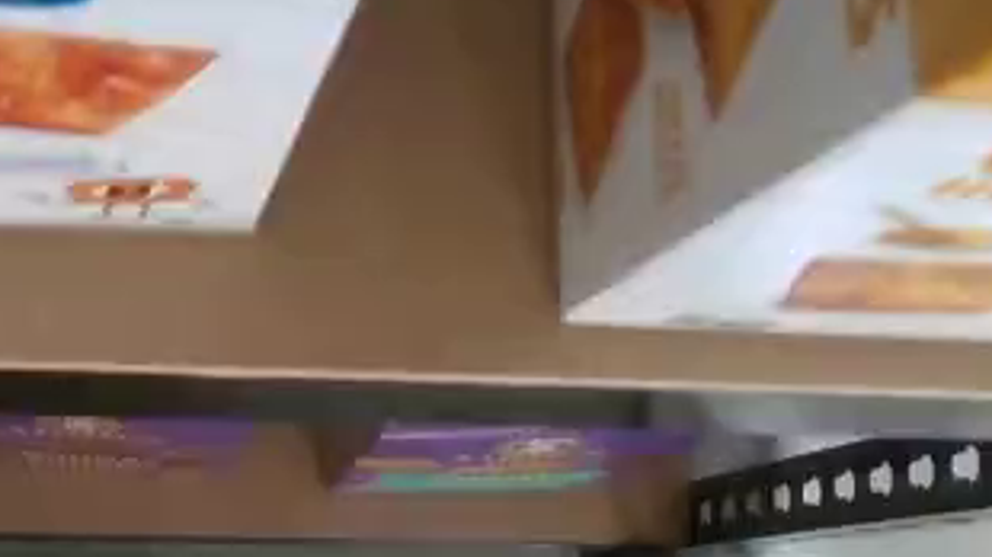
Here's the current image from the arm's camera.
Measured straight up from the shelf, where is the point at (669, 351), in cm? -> 0.0
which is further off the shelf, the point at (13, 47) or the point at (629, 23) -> point at (13, 47)
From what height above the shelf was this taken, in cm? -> 28.8
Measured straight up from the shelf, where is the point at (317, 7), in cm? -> 10.9
